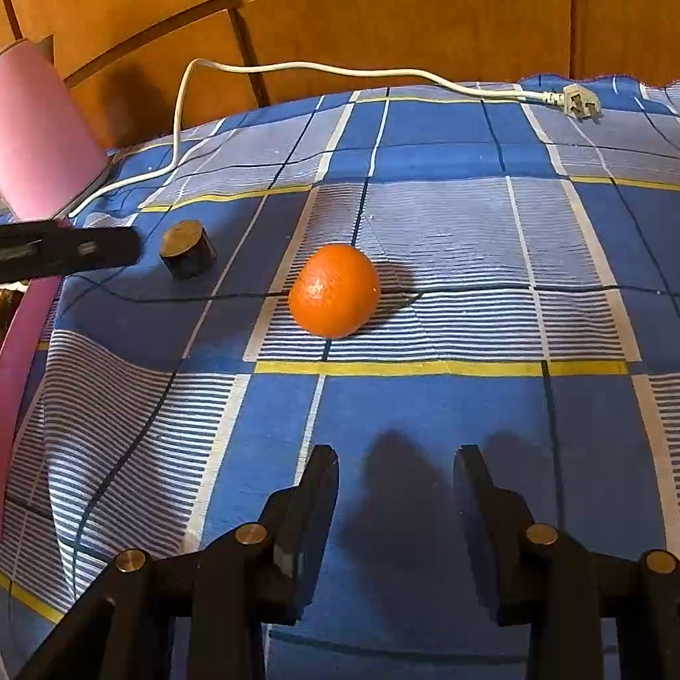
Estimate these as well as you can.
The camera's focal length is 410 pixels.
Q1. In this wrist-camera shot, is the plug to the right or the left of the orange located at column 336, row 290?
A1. right

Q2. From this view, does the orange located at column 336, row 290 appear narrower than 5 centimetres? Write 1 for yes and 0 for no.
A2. 1

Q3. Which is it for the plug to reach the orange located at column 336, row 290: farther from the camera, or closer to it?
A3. closer

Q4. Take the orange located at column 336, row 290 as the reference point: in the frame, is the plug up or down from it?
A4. up

